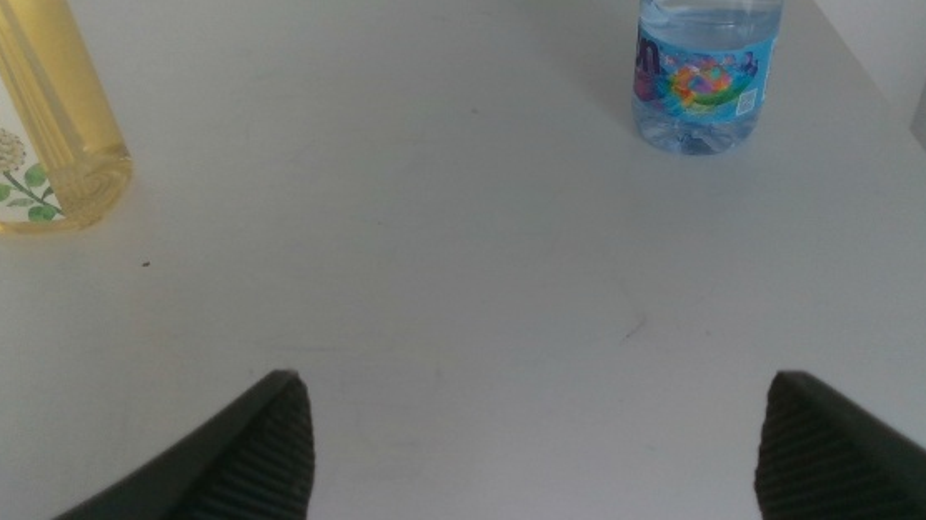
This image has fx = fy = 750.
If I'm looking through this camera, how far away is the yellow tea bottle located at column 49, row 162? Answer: The camera is separated from the yellow tea bottle by 33.4 cm.
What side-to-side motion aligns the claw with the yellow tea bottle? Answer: With respect to the gripper tips, the lateral displacement of the yellow tea bottle is 20.5 cm to the left.
